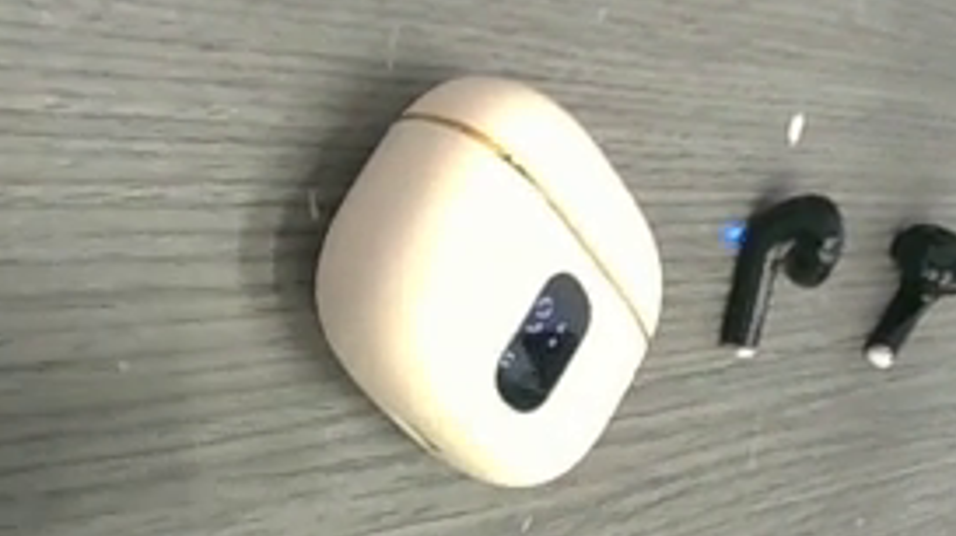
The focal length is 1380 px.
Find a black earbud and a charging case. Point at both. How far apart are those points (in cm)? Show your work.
Black earbud: pixel (793, 239), depth ≈ 24.2 cm
Charging case: pixel (488, 292), depth ≈ 16.5 cm
Difference across the image ≈ 5.9 cm
Depth difference = 24.2 − 16.5 = 7.7 cm
Straight-line distance = √(difference across the image² + depth difference²) = √(5.9² + 7.7²) = 9.7 cm
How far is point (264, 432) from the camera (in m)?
0.175
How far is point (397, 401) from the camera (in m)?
0.171
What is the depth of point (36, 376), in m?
0.150
